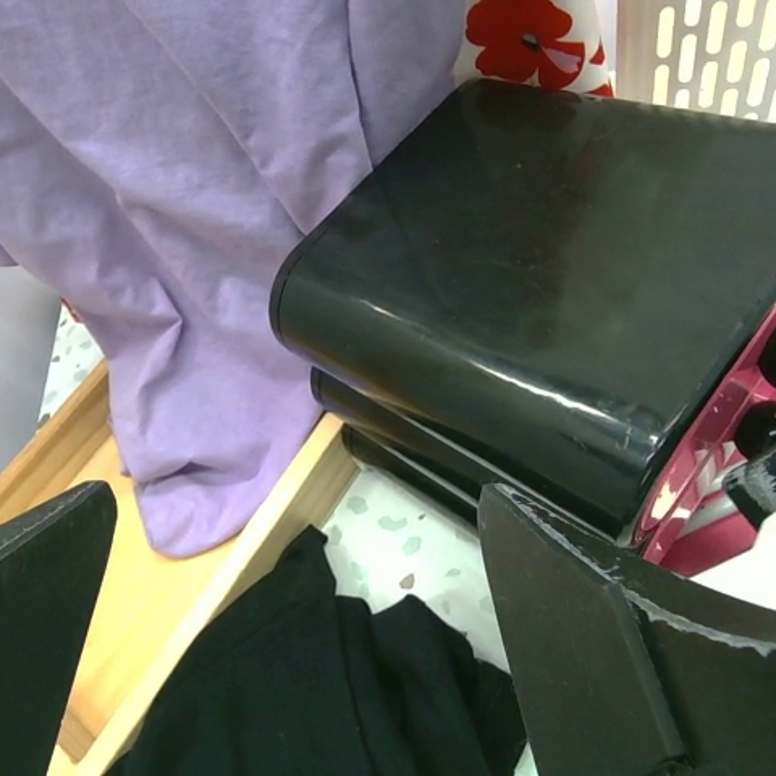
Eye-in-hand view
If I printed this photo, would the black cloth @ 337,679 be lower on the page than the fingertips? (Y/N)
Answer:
Y.
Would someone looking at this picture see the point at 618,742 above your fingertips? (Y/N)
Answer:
N.
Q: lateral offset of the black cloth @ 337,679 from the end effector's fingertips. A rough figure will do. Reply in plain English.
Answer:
1 cm right, more or less.
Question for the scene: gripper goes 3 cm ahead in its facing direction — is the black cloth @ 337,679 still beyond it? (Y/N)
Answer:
N.
